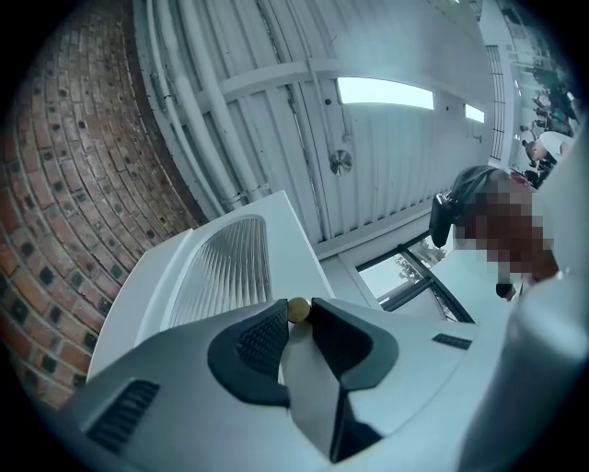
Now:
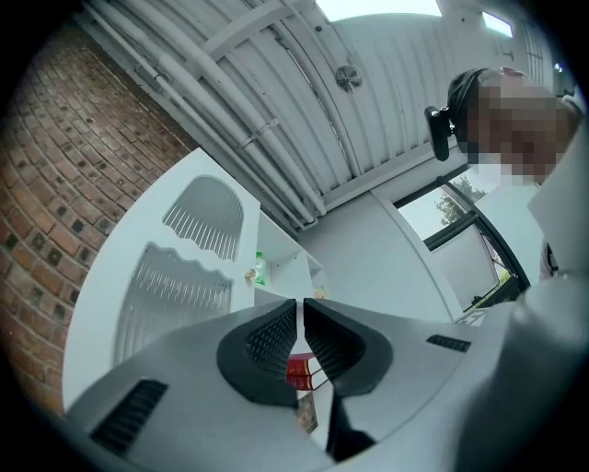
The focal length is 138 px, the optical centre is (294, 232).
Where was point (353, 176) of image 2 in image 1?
[324, 239]
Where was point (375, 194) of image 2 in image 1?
[342, 257]
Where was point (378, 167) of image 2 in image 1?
[347, 233]
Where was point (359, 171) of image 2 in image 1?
[330, 235]
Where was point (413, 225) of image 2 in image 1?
[371, 287]
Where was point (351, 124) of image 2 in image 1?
[330, 195]
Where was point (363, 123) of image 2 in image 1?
[341, 195]
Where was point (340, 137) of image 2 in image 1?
[318, 204]
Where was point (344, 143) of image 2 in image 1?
[321, 210]
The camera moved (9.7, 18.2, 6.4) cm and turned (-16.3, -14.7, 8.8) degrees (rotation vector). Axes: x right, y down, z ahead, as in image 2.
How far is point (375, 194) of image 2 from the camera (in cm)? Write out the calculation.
Match in image 1: (342, 257)
Lens distortion: too large to triangulate
Estimated depth ≈ 144.0 cm
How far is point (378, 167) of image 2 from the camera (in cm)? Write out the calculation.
Match in image 1: (347, 233)
Lens distortion: too large to triangulate
Estimated depth ≈ 145.7 cm
